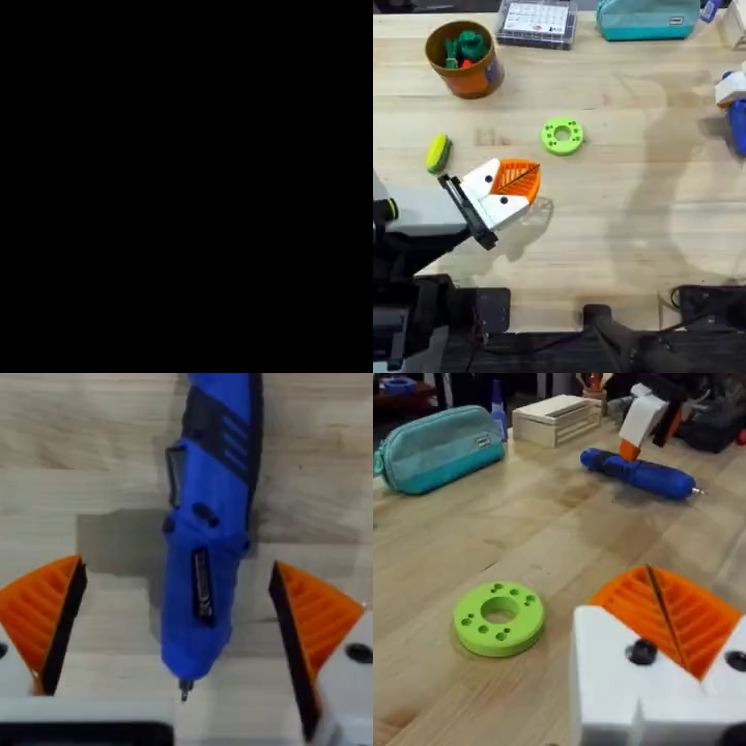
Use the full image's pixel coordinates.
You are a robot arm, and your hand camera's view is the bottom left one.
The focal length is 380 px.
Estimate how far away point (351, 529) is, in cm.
26.6
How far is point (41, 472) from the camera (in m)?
0.254
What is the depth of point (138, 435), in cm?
24.9
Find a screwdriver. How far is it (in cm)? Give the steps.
Location: (207, 550)
Edge pixels: (164, 534), (249, 537)
Apparent size = √((249 − 164)² + (537 − 534)²) = 85 px
True size ≈ 5.2 cm
Depth = focal length × true size ÷ apparent size = 380 × 5.2 ÷ 85 = 23.2 cm
